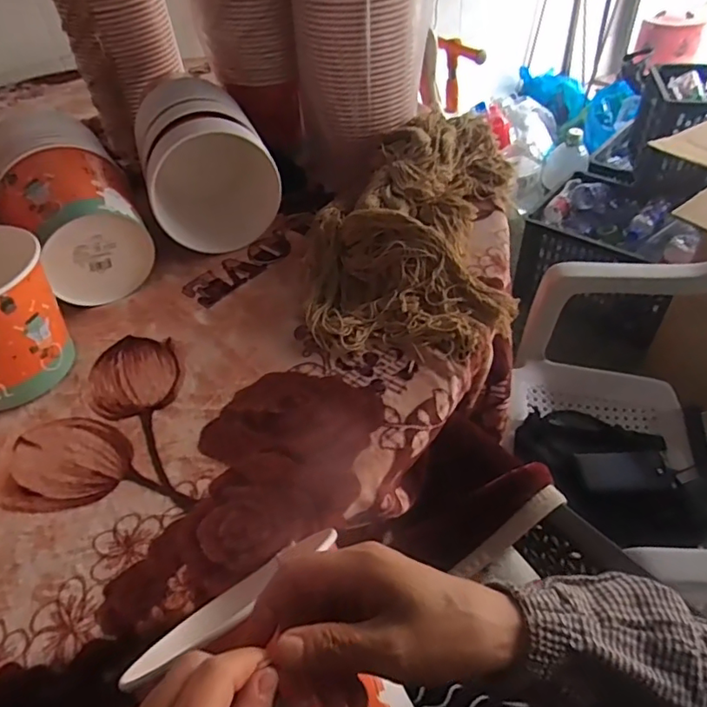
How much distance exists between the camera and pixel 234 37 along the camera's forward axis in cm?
79.3

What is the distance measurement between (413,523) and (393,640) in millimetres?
372

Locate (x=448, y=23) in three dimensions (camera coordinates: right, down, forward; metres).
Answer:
(0.362, -1.258, 2.106)

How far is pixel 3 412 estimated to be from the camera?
584 millimetres

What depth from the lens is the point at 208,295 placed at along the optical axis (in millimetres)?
703

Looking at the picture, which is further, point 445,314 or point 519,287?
point 519,287

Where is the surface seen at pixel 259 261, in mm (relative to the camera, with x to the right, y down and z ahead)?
(-126, -123, 742)

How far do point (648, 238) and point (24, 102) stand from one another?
165.1 centimetres

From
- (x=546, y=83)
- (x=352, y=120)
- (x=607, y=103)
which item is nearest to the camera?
(x=352, y=120)

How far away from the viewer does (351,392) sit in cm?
57.5

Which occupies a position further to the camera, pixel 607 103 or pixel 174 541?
pixel 607 103

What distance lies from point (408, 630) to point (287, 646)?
5.7 centimetres

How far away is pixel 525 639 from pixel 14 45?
1717 millimetres

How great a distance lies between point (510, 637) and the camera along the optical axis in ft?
0.875

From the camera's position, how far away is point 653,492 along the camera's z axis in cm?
88.4

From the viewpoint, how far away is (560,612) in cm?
28.1

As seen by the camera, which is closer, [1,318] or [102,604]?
[102,604]

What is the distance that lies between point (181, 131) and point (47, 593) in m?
0.542

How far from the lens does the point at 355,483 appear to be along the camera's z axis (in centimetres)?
50.5

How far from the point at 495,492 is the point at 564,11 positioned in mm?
2506

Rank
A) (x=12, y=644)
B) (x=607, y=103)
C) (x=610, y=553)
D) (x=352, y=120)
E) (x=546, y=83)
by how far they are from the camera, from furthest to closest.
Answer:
(x=546, y=83) > (x=607, y=103) > (x=352, y=120) > (x=610, y=553) > (x=12, y=644)

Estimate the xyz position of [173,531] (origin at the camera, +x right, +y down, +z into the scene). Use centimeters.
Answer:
(-15.6, 15.4, 47.9)

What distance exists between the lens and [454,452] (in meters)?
0.639
